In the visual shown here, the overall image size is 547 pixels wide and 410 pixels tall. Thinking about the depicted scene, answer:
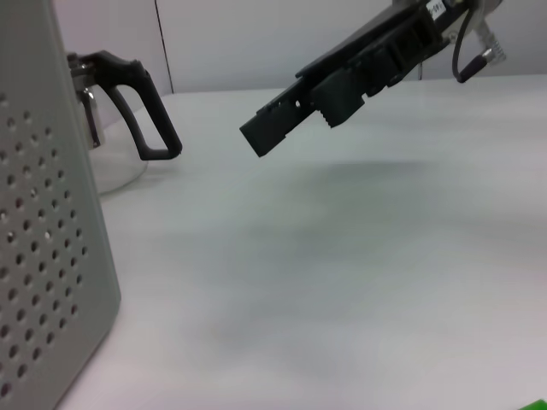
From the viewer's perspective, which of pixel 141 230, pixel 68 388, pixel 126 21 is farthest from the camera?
pixel 126 21

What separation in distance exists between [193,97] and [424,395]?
0.63 m

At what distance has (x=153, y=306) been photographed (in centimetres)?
30.8

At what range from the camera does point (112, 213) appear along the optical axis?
1.424 feet

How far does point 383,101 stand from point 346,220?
31.0 cm

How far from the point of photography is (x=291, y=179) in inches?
17.88

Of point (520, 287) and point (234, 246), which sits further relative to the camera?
point (234, 246)

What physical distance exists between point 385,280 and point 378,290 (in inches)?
0.42

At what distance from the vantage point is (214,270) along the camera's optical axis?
1.100 feet

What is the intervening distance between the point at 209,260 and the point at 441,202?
0.573 ft

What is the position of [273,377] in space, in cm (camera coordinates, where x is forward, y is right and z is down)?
(24.6, 0.2, 8.0)

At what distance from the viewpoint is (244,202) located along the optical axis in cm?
42.2

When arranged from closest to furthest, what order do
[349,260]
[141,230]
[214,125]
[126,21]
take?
[349,260], [141,230], [214,125], [126,21]

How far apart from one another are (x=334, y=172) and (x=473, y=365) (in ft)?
0.81

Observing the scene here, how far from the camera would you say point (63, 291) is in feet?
0.78

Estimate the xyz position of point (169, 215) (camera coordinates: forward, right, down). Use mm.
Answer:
(417, -79, 6)

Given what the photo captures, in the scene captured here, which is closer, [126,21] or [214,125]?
[214,125]

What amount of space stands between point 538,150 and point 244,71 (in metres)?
0.48

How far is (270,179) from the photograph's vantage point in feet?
1.51

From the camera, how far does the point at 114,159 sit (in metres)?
0.56

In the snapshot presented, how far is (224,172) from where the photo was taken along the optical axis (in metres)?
0.49

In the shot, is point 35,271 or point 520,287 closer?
point 35,271

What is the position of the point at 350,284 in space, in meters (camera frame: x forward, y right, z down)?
(0.305, 0.048, 0.044)
